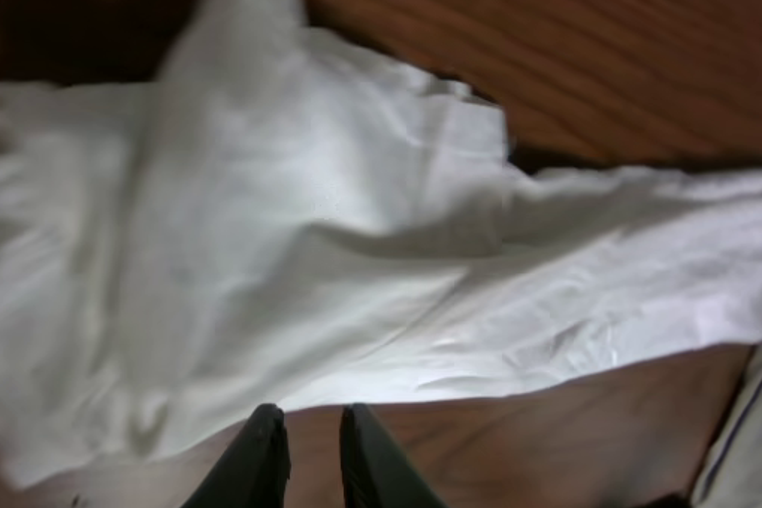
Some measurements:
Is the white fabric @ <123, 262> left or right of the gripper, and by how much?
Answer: 2.7 in to the left
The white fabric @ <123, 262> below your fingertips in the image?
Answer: No
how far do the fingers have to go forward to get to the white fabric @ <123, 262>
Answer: Approximately 3.3 in
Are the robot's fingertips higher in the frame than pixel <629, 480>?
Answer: Yes
